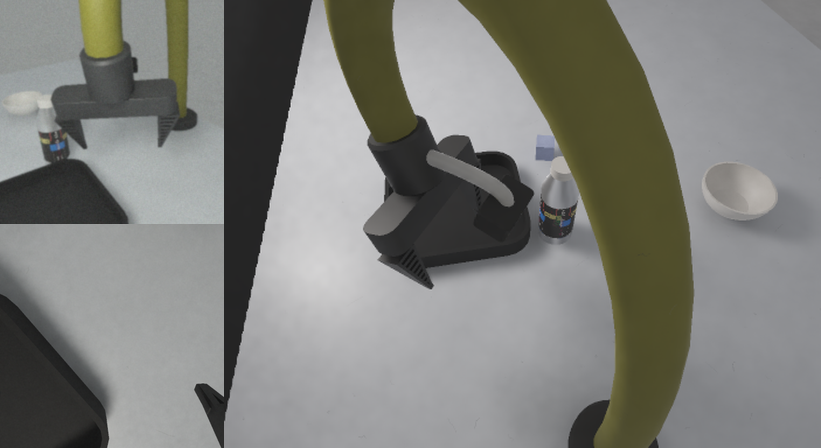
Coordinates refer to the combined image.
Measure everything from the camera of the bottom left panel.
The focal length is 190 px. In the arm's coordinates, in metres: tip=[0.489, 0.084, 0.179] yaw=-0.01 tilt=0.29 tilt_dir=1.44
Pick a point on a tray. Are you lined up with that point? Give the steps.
Tray: pixel (29, 392)
Where the gripper would land: (93, 339)
Error right in the image ≈ -0.065 m
Error up in the image ≈ -0.053 m
Image right, in the arm's axes = (cos(yaw), sin(yaw)) = (cos(-0.01), sin(-0.01)) = (1.000, -0.010)
Image up, in the arm's axes = (-sin(yaw), cos(yaw)) = (0.010, 1.000)
Move = error right * image right + error up * image up = -0.065 * (1.000, -0.010) + (-0.053) * (0.010, 1.000) = (-0.066, -0.052) m
Goal = tip + move = (0.489, 0.084) + (-0.066, -0.052) = (0.423, 0.032) m
Distance to move = sqrt((-0.066)^2 + (-0.052)^2) = 0.084 m
Lined up (within 0.02 m)? 0.084 >= 0.02, so no
